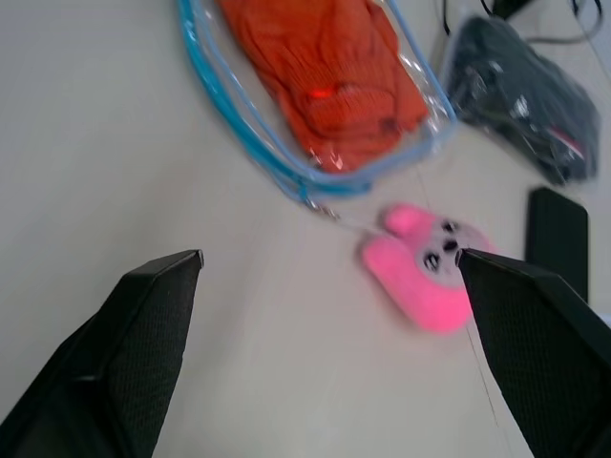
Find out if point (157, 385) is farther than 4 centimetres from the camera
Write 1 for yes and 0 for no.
1
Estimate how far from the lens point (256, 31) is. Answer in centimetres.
It's roughly 29.6 centimetres from the lens.
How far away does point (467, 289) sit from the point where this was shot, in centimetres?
Roughly 9.9 centimetres from the viewpoint.
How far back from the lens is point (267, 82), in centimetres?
The camera is 29.9 centimetres from point (267, 82).
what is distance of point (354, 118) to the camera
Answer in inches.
Roughly 11.8 inches from the viewpoint.
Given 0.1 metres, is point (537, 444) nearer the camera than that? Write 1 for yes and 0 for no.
1
